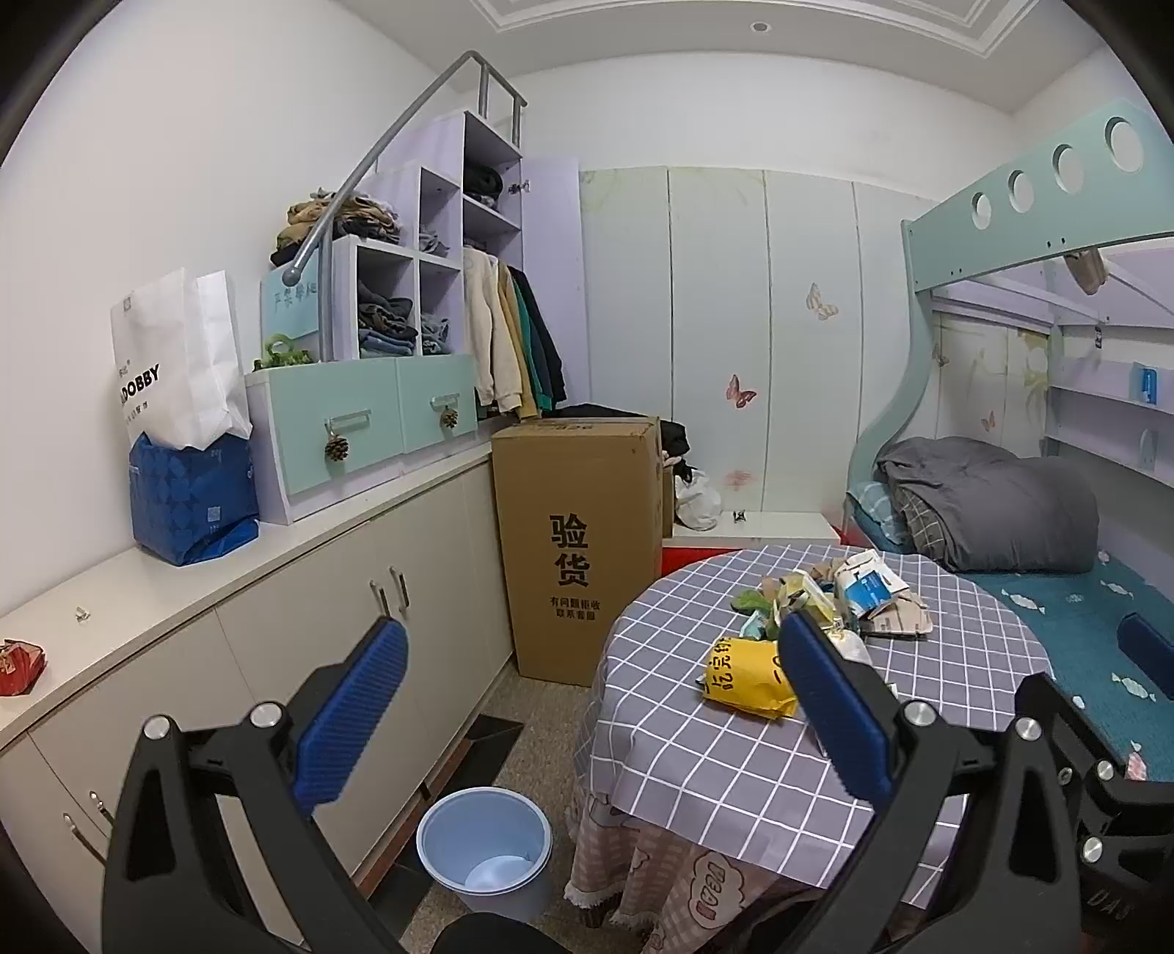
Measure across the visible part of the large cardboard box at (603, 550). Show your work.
True span ≈ 46.0 cm
Endpoints: (502, 556), (660, 548)
Span in the image = √((660 - 502)² + (556 - 548)²) = 158 px
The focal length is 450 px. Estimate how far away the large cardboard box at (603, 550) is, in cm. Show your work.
Depth = focal length · true span / span in the image = 450 · 46.0 / 158 = 131.0 cm
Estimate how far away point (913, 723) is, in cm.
5.9
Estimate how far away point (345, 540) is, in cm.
72.7
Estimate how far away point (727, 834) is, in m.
0.239
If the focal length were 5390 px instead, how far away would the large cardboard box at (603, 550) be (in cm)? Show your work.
Depth = focal length · true span / span in the image = 5390 · 46.0 / 158 = 1569.2 cm
